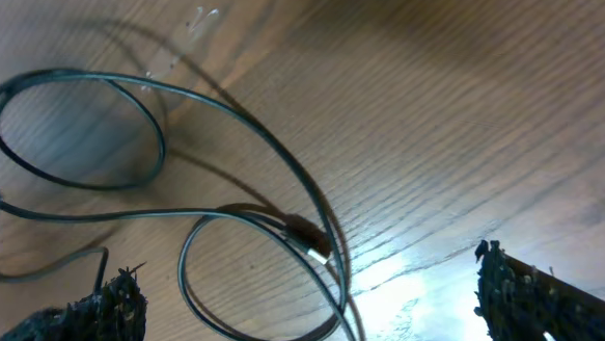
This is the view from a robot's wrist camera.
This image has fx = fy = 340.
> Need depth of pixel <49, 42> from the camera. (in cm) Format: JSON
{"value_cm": 27.2}
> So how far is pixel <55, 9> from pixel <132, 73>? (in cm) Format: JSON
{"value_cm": 8.9}
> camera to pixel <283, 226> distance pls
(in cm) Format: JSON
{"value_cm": 23.2}
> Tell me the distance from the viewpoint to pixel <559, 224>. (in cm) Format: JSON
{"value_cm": 17.9}
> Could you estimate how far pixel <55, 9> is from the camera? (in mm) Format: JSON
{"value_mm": 264}
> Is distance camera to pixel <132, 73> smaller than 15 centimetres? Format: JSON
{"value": false}
